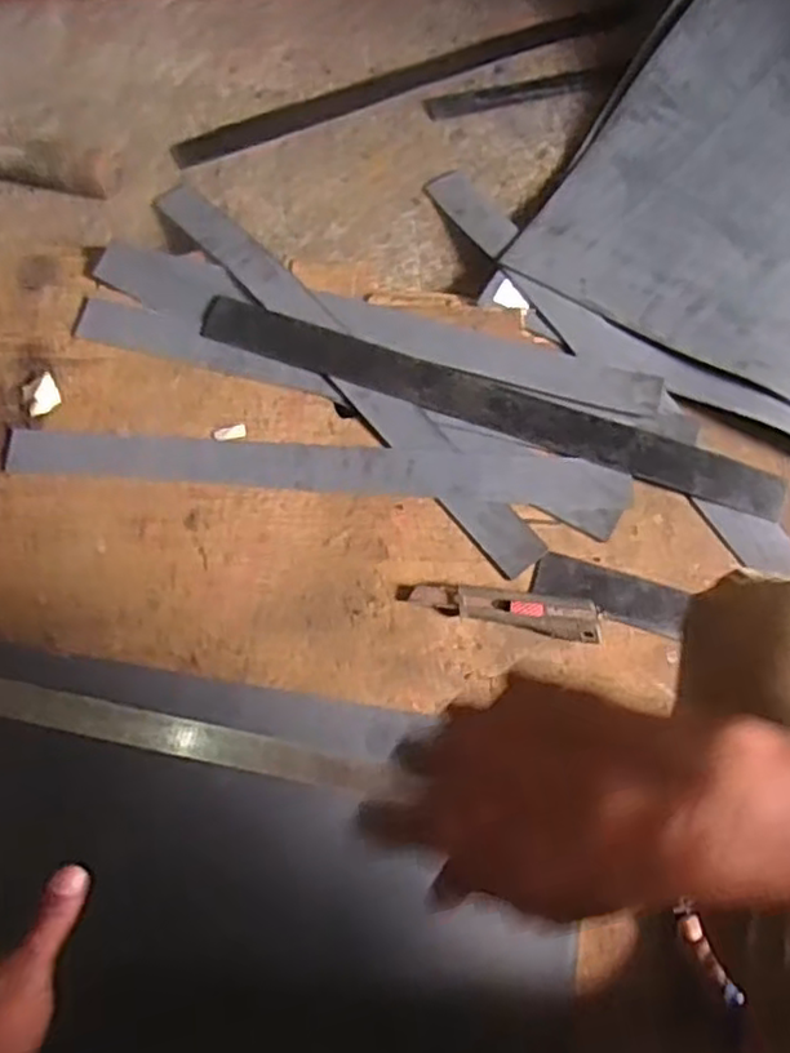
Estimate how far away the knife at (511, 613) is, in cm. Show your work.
Edge pixels: (397, 591), (600, 625)
Actual span across the line of sight ~ 19.7 cm
Apparent span = sqrt((600 - 397)**2 + (625 - 591)**2) = 206 px
Focal length ~ 850 px
Depth = focal length * actual span / apparent span = 850 * 19.7 / 206 = 81.3 cm
